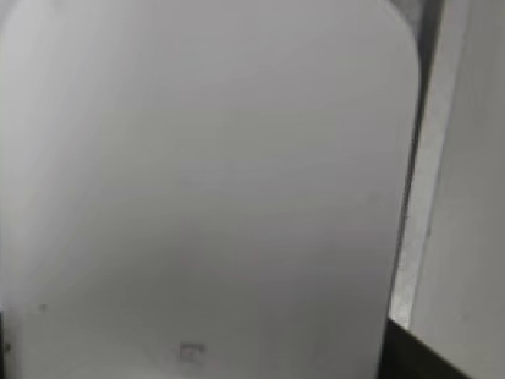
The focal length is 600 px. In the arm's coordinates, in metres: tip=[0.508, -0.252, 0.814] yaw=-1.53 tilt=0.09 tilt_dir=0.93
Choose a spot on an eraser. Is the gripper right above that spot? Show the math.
Eraser: pixel (198, 259)
Spot straight below the gripper: (176, 349)
Error right in the picture ≈ 0.004 m
Error up in the picture ≈ 0.028 m
Picture right, in the arm's axes = (cos(yaw), sin(yaw)) = (cos(-1.53), sin(-1.53)) = (0.041, -0.999)
Picture up, in the arm's axes = (-sin(yaw), cos(yaw)) = (0.999, 0.041)
Move = error right · picture right + error up · picture up = 0.004 · (0.041, -0.999) + 0.028 · (0.999, 0.041) = (0.028, -0.003) m
Target = tip + move = (0.508, -0.252) + (0.028, -0.003) = (0.536, -0.255) m
Length of the move = √(0.028² + (-0.003)²) = 0.028 m
Lined up (within 0.02 m)? 0.028 ≥ 0.02, so no
